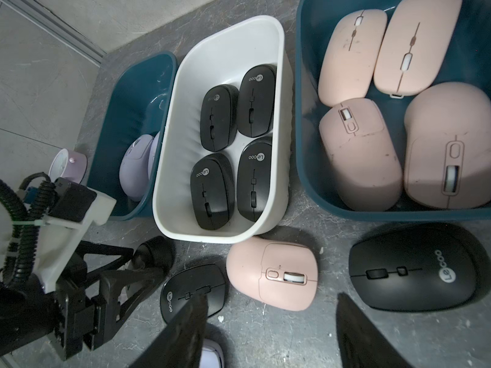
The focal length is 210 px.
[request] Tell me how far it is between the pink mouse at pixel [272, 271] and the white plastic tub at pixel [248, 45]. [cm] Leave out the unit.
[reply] 25.8
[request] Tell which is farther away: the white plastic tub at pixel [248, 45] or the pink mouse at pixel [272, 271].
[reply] white plastic tub
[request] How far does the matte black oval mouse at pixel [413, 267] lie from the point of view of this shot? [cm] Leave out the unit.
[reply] 15.6
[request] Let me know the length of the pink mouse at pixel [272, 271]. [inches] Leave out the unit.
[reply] 3.8
